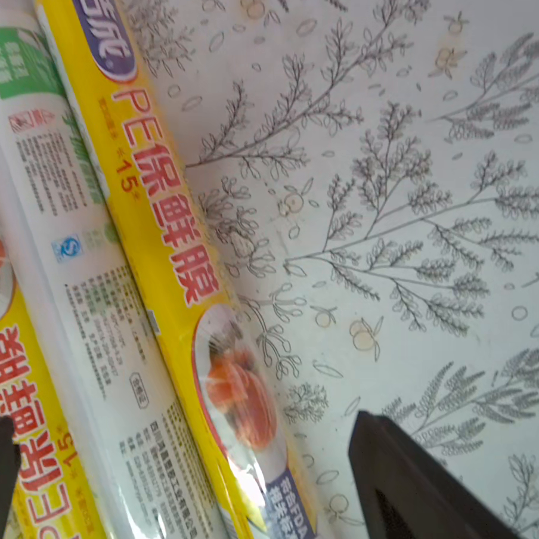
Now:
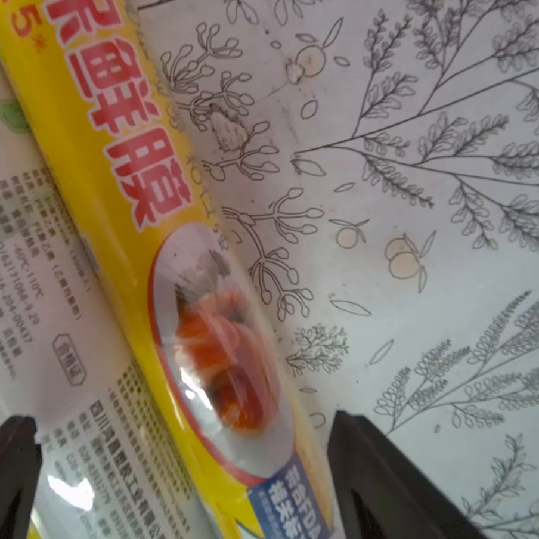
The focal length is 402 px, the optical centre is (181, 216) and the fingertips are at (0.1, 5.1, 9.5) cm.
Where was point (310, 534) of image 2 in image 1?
[299, 532]
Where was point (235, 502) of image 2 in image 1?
[245, 502]
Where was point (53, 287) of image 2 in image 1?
[131, 341]
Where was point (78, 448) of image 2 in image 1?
[142, 453]
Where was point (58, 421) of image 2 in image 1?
[129, 432]
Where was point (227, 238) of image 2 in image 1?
[241, 316]
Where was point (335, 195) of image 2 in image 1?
[313, 289]
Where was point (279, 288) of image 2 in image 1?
[277, 355]
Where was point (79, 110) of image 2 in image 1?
[155, 233]
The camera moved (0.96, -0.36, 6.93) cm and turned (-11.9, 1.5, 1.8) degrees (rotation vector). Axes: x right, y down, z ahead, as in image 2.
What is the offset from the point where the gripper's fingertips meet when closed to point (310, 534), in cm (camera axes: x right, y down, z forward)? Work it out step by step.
In image 1: (299, 532)
Lens distortion: small
With the camera's turn undone = (299, 532) rotated by (11.9, -1.5, -1.8) degrees = (281, 410)
Parallax in y = 410 − 534 = -124 px
Pixels from centre = 410 − 216 = 194 px
Depth = (focal length × move down − pixels from centre × move ahead) ÷ parallax = (402 × (-0.36) − 194 × 6.93) ÷ (-124) = (-144.72 − 1344.42) ÷ (-124) = -1489.14 ÷ (-124) = 12.0 cm
Right of the camera ≈ 3.9 cm
Down from the camera ≈ 8.9 cm
Offset = (right, down, depth) − fingertips = (3.9, 8.9, 12.0) − (0.1, 5.1, 9.5) = (3.8, 3.8, 2.5) cm
Between the fingers? no
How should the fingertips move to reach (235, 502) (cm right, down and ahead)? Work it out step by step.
In image 1: (245, 502)
Lens distortion: small
With the camera's turn undone = (245, 502) rotated by (11.9, -1.5, -1.8) degrees = (234, 389)
Parallax in y = 389 − 502 = -113 px
Pixels from centre = 389 − 216 = 173 px
Depth = (focal length × move down − pixels from centre × move ahead) ÷ parallax = (402 × (-0.36) − 173 × 6.93) ÷ (-113) = (-144.72 − 1198.89) ÷ (-113) = -1343.61 ÷ (-113) = 11.9 cm
Right of the camera ≈ 1.6 cm
Down from the camera ≈ 7.9 cm
Offset = (right, down, depth) − fingertips = (1.6, 7.9, 11.9) − (0.1, 5.1, 9.5) = (1.5, 2.8, 2.4) cm
Between the fingers? no
